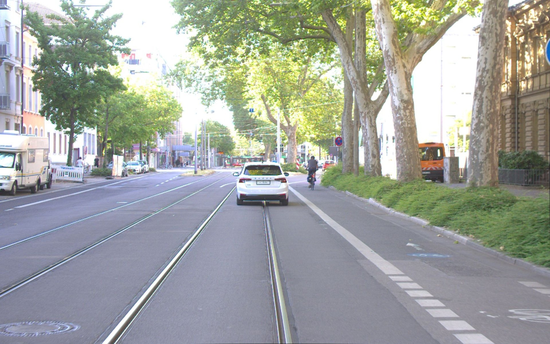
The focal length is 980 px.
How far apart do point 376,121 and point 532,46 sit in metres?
18.6

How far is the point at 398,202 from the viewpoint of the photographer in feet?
98.7

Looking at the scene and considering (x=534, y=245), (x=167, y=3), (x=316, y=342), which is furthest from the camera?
(x=167, y=3)

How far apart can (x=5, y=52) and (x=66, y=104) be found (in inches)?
249

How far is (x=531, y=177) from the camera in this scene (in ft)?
148

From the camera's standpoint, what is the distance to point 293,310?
1004cm

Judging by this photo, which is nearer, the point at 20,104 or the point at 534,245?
the point at 534,245

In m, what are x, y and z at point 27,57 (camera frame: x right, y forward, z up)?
(-18.02, 72.00, 8.12)

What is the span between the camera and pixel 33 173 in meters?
45.7

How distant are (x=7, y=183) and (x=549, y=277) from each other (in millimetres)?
34391

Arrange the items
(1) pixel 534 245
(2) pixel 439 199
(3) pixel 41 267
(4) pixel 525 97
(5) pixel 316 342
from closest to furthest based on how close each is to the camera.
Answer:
(5) pixel 316 342, (3) pixel 41 267, (1) pixel 534 245, (2) pixel 439 199, (4) pixel 525 97

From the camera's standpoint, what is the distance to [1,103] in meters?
64.8

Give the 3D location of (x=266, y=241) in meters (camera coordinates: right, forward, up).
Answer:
(-0.13, 18.33, -1.35)

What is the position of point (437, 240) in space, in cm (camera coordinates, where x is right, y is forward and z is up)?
(324, 1932, -142)

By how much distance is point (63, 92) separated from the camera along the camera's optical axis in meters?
66.7

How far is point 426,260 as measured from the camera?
1547 cm

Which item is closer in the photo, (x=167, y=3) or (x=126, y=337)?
(x=126, y=337)

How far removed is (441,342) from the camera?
329 inches

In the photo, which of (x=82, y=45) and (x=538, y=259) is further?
(x=82, y=45)

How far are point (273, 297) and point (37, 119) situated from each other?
2681 inches

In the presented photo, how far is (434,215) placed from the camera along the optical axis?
2389 cm

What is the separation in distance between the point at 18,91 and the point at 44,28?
499cm

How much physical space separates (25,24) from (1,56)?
794cm
